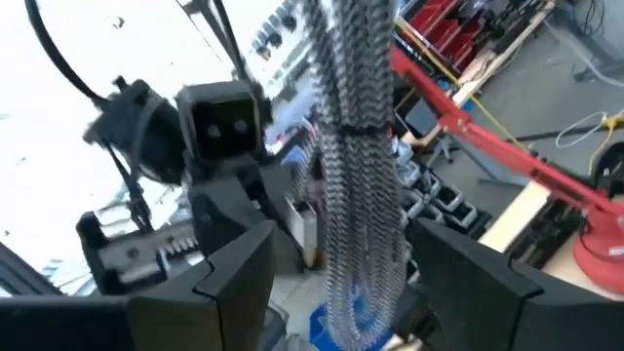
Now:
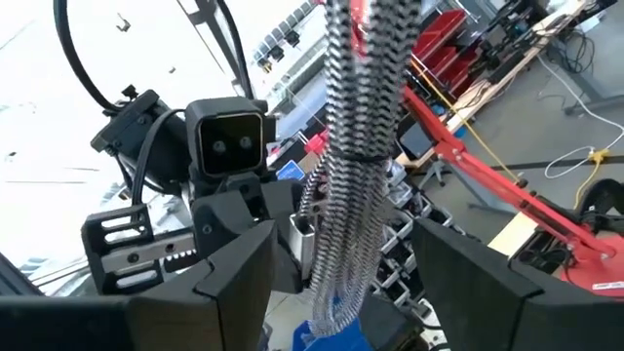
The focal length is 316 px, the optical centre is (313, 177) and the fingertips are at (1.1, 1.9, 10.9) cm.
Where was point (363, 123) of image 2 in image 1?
[345, 88]
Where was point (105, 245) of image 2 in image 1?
[103, 240]
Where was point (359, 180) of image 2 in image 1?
[354, 159]
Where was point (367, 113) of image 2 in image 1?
[349, 76]
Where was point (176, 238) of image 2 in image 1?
[176, 230]
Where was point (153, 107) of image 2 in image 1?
[143, 97]
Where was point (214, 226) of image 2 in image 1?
[212, 214]
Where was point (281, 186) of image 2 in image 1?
[280, 171]
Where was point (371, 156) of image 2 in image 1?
[363, 128]
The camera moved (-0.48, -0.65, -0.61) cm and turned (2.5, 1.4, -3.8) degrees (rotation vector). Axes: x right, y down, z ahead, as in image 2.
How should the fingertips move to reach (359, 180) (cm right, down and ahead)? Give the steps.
In image 1: (354, 159)
Lens distortion: small
With the camera's turn undone = (354, 159) rotated by (-2.5, -1.4, 3.8) degrees = (347, 175)
Disparity in x = 347 - 359 = -12 px
Pixels from centre = 347 - 313 = 34 px
Depth = (focal length * move right - pixels from centre * move ahead) / disparity = (316 * (-0.48) - 34 * (-0.61)) / (-12) = (-151.68 - (-20.74)) / (-12) = -130.94 / (-12) = 10.9 cm
Right of the camera = (x - centre x) * depth / focal length = (359 - 313) * 10.9 / 316 = 1.6 cm
Down from the camera = (y - centre y) * depth / focal length = (180 - 177) * 10.9 / 316 = 0.1 cm
From the fingertips = (right, down, depth) - fingertips = (1.6, 0.1, 10.9) - (1.1, 1.9, 10.9) = (0.5, -1.8, 0.0) cm
Would the fingertips close on that exact spot? maybe
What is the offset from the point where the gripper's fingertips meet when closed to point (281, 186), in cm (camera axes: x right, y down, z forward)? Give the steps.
In image 1: (280, 171)
Lens distortion: small
With the camera's turn undone = (280, 171) rotated by (-2.5, -1.4, 3.8) degrees = (272, 182)
Disparity in x = 272 - 281 = -9 px, too small to triangulate
Estimated depth: about 21.0 cm
Right of the camera = (x - centre x) * depth / focal length = (281 - 313) * 21.0 / 316 = -2.1 cm
Down from the camera = (y - centre y) * depth / focal length = (186 - 177) * 21.0 / 316 = 0.6 cm
From the fingertips = (right, down, depth) - fingertips = (-2.1, 0.6, 21.0) - (1.1, 1.9, 10.9) = (-3.2, -1.3, 10.1) cm
Would the fingertips close on that exact spot? no
